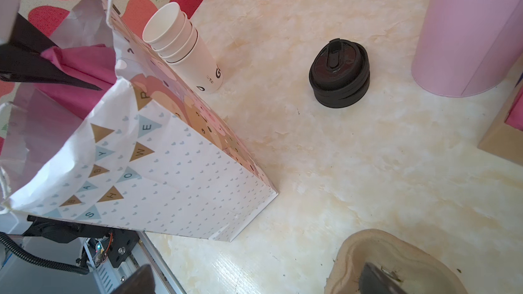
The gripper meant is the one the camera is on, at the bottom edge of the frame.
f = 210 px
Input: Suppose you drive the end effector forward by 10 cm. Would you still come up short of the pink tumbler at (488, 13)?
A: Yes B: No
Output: A: Yes
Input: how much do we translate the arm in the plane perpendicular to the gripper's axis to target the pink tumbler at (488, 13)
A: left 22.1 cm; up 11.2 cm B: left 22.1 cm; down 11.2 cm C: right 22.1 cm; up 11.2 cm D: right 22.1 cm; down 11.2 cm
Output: C: right 22.1 cm; up 11.2 cm
